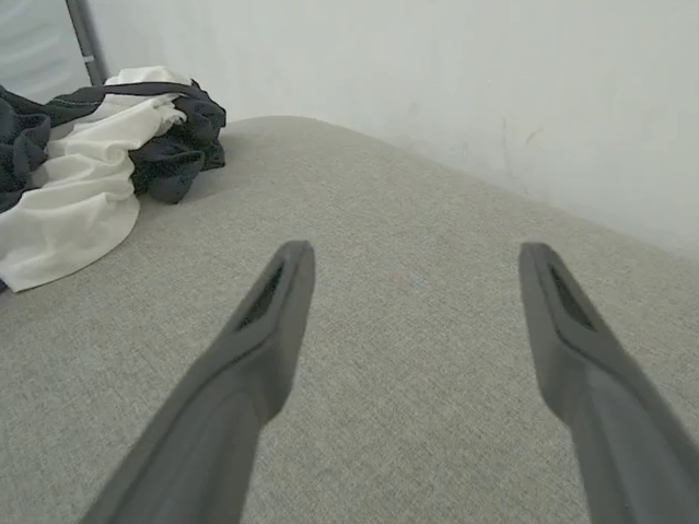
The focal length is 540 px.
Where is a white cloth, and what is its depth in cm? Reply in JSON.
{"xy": [59, 230], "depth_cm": 32.9}
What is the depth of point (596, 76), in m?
0.485
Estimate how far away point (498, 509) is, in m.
0.196
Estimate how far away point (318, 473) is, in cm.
20.9
